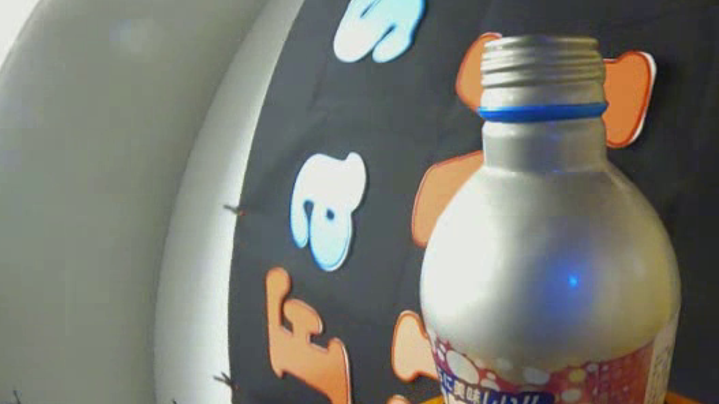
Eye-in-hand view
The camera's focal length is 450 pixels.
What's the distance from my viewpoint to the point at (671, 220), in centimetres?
44.6
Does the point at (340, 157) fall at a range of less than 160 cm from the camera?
Yes.
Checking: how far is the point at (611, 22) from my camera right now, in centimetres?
56.0
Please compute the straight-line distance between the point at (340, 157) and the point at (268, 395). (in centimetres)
69.5
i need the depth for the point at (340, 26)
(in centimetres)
98.5
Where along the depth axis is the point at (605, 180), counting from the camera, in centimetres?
7.9
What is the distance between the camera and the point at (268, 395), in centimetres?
102.3
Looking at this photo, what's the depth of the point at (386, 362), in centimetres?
73.1
